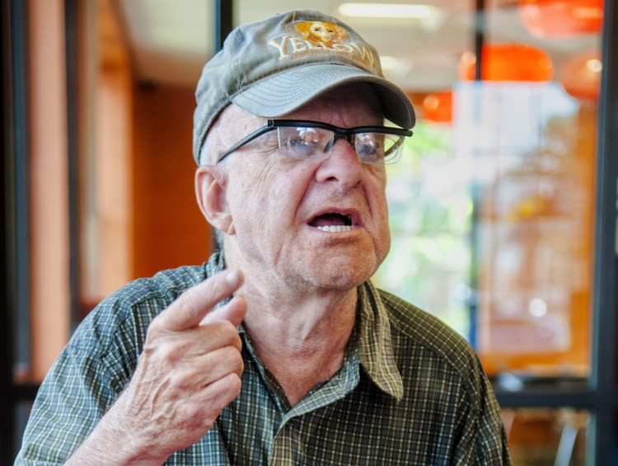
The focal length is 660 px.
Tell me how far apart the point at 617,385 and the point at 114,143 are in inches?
210

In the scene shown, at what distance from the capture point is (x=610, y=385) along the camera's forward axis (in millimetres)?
2449

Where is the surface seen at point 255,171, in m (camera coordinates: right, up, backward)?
(-0.09, 0.11, -1.13)

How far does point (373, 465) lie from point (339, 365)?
180mm

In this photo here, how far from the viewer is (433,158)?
689 centimetres

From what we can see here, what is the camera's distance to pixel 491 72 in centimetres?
465

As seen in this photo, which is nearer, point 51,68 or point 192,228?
point 51,68

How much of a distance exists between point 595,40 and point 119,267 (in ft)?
16.6

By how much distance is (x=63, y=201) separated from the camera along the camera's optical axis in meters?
2.64

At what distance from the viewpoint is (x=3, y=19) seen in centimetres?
231

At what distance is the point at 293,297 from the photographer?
3.70ft

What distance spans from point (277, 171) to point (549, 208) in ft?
19.3

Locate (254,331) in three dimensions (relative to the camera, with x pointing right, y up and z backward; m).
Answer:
(-0.10, -0.18, -1.18)

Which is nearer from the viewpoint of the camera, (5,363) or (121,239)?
(5,363)

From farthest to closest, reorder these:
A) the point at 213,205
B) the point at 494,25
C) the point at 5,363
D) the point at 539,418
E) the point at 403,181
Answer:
the point at 403,181
the point at 494,25
the point at 539,418
the point at 5,363
the point at 213,205

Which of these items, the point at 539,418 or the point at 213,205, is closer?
the point at 213,205

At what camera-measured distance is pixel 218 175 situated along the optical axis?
121 centimetres

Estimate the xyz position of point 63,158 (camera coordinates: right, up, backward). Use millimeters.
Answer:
(-989, 299, -2676)

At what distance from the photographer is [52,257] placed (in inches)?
106

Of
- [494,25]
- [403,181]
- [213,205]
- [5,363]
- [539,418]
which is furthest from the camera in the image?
[403,181]

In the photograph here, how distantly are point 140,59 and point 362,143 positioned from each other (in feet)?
21.2

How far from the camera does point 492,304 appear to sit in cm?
630

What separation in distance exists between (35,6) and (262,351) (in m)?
2.01
